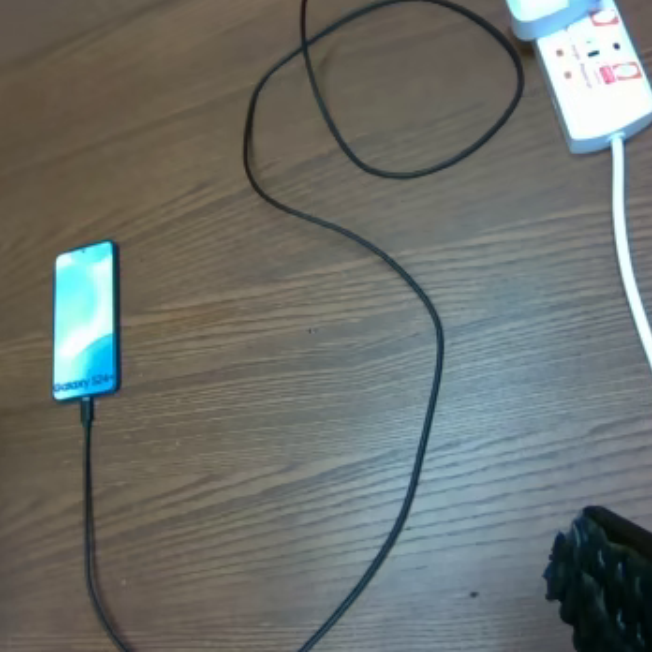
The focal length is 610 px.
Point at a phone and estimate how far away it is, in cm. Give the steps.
Position in the image: (87, 265)
Endpoints: (86, 246), (86, 396)
Apparent size = 396 - 246 = 150 px
Physical size ≈ 15.7 cm
Depth = focal length × physical size / apparent size = 610 × 15.7 / 150 = 63.8 cm
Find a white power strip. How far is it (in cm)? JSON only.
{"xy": [604, 98], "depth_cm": 46.5}
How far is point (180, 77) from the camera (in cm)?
66.1
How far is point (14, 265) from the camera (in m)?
0.675
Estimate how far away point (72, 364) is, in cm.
59.9
